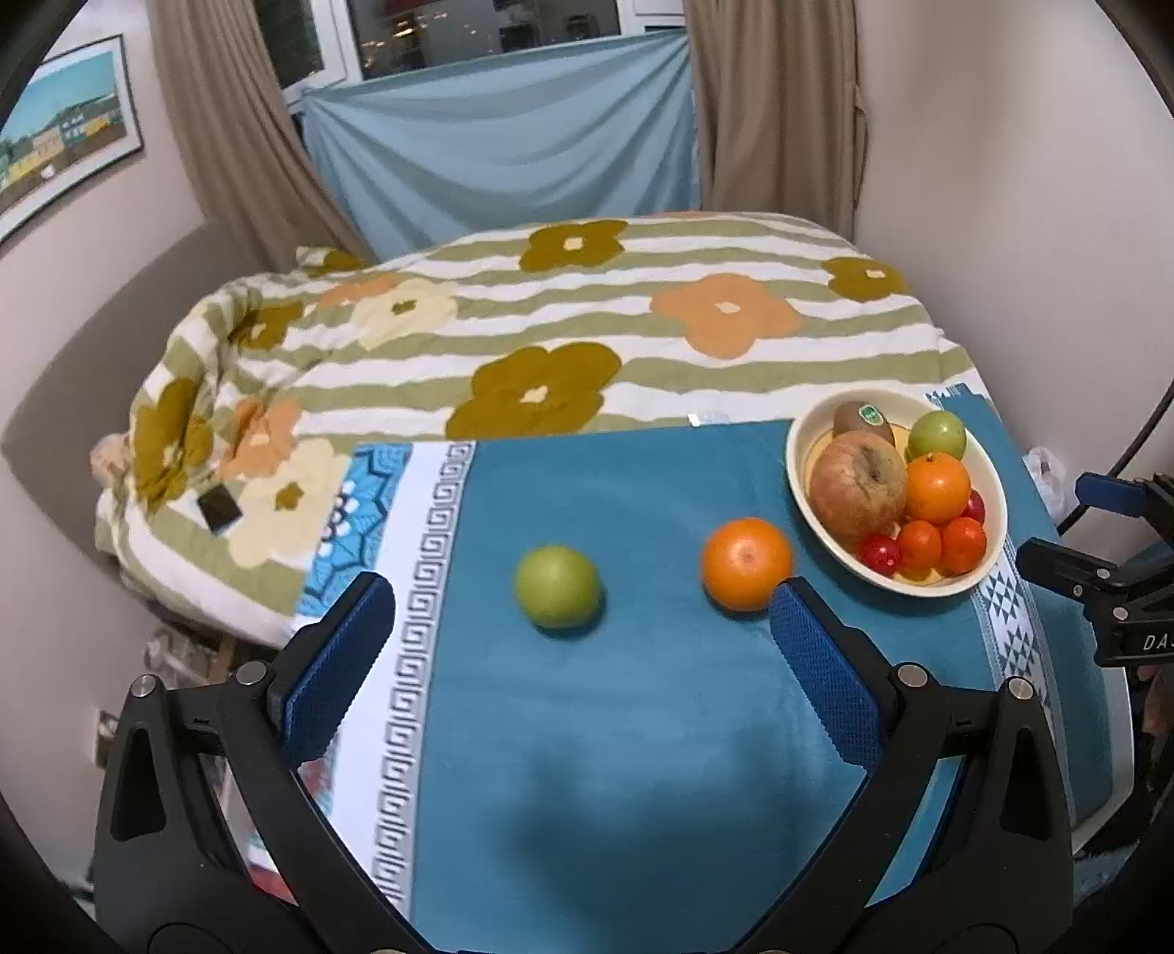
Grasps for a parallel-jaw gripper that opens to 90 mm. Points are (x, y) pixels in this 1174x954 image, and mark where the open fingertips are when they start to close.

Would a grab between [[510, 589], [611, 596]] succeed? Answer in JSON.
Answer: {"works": true}

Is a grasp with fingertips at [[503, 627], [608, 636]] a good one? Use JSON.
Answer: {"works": false, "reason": "slips"}

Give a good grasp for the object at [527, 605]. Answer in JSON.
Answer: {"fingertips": [[507, 616], [614, 574]]}

